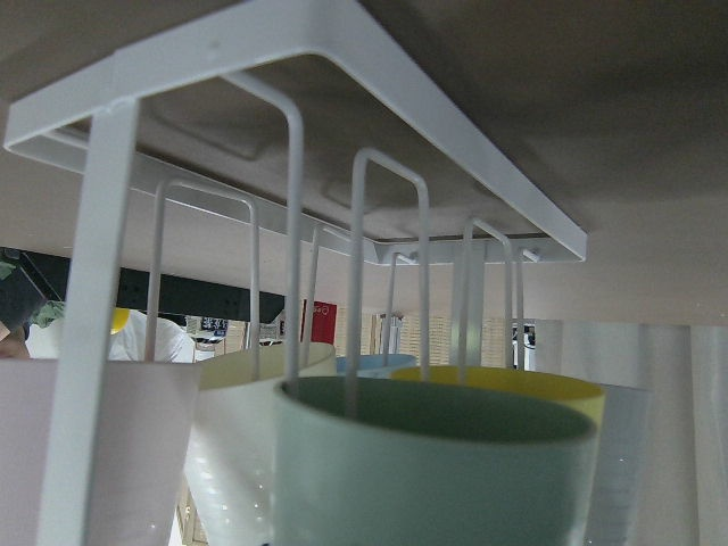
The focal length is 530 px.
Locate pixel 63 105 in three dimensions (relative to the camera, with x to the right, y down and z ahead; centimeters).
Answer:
(-8.1, -4.6, 14.1)

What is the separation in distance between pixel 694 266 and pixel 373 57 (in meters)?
0.317

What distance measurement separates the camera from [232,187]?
0.238m

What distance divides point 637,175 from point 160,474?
18.4 centimetres

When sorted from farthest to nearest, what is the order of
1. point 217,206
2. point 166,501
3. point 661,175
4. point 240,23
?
point 217,206 > point 661,175 > point 166,501 > point 240,23

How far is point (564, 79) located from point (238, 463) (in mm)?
166

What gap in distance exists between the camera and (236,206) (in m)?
0.243

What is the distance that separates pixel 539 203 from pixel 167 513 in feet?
0.562

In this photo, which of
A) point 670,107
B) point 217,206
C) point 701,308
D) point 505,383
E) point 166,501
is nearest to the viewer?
point 670,107

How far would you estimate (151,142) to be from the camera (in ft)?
0.629

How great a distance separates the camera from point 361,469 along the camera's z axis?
98mm

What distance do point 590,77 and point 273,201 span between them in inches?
6.72

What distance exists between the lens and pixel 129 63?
12.4 centimetres

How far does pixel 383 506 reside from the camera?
9.6cm

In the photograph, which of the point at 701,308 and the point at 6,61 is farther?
the point at 701,308

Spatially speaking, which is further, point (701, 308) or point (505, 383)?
point (701, 308)

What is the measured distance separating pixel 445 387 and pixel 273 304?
2.188ft

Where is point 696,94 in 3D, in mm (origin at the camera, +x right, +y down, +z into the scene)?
(80, -44, 128)

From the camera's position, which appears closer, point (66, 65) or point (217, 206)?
point (66, 65)

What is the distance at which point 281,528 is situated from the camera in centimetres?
11.4

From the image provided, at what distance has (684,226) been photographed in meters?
0.248

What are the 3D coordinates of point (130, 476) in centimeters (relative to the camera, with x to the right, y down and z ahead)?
(-6.4, 5.4, 14.4)

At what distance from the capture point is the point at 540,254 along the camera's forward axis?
0.956 ft
